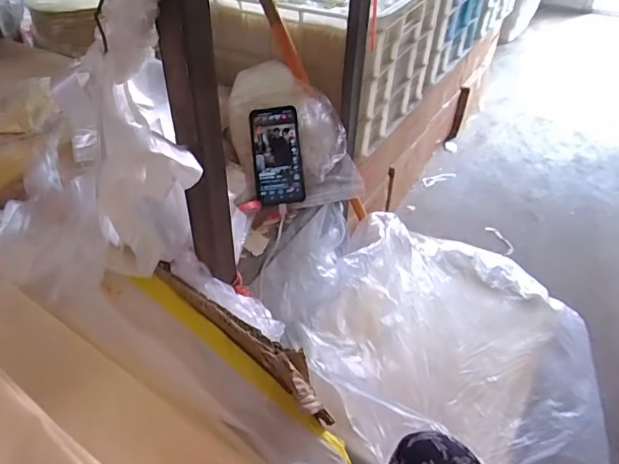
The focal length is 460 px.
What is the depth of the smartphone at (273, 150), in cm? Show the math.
Edges: (271, 107), (282, 204)
Physical size across the view ≈ 15.1 cm
Apparent size = √((282 - 271)² + (204 - 107)²) = 98 px
Distance from the camera = focal length · physical size / apparent size = 460 · 15.1 / 98 = 70.9 cm
